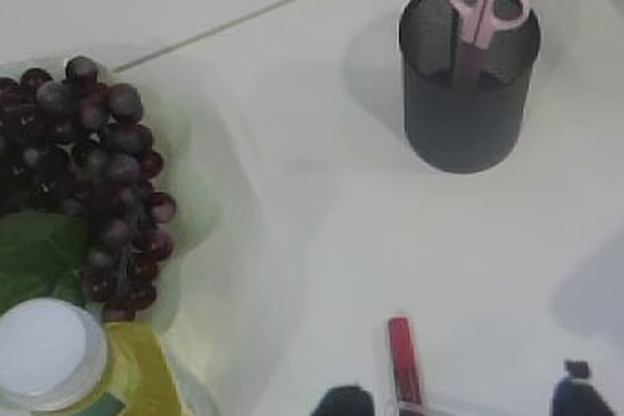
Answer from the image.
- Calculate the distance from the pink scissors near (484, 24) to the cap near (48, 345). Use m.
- 0.314m.
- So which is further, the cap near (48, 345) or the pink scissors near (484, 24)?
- The pink scissors.
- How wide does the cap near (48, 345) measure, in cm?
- 4.3cm.
